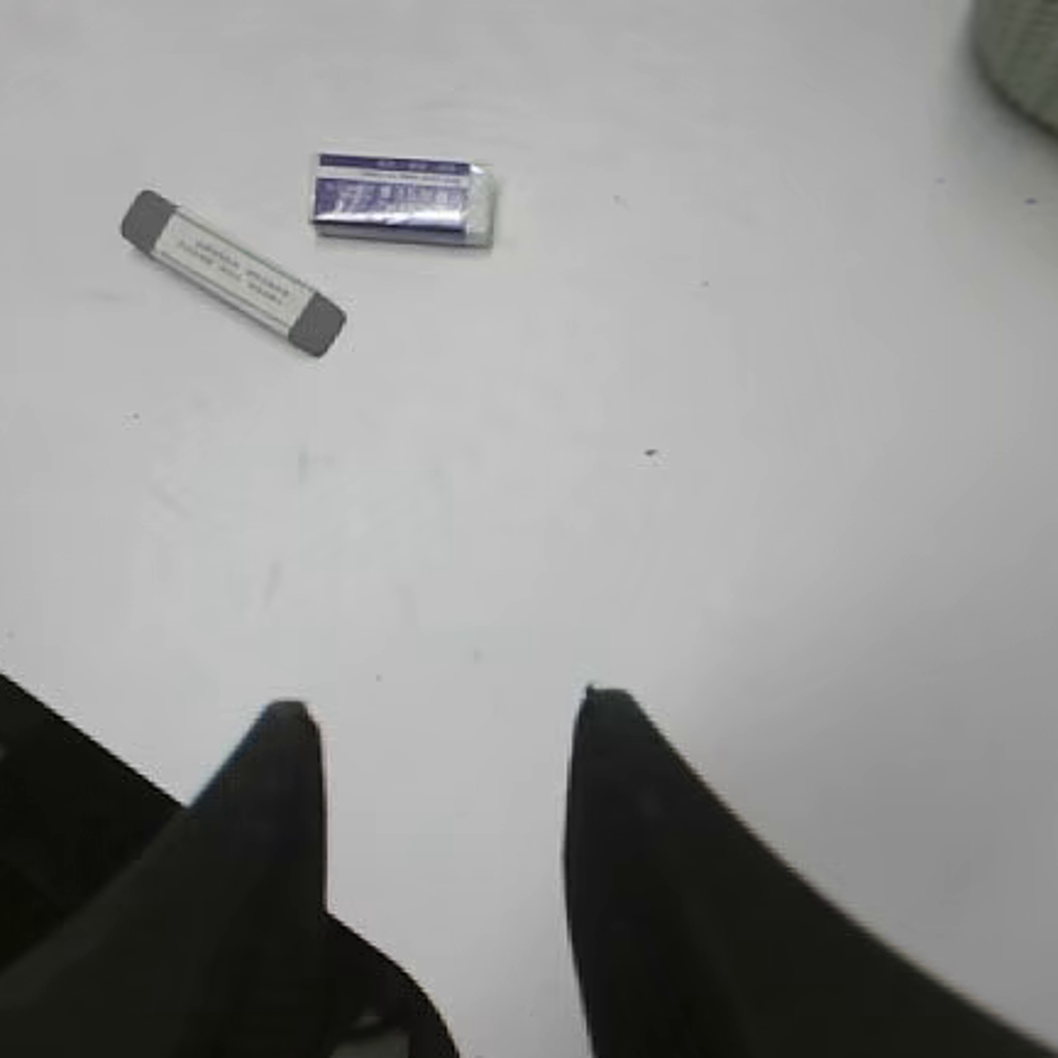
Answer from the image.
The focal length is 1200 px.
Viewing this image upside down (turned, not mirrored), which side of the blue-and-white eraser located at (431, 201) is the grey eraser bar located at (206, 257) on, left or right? Right.
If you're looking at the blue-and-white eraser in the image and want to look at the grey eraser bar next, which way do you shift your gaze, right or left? Left.
